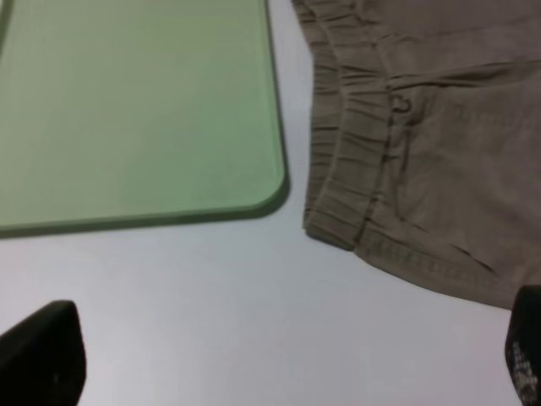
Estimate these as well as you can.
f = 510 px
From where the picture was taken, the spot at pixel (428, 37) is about 501 mm away.
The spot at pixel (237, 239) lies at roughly 396 mm from the camera.
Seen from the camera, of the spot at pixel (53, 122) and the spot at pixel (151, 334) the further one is the spot at pixel (53, 122).
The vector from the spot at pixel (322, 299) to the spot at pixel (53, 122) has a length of 280 mm.
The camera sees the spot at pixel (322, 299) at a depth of 372 mm.
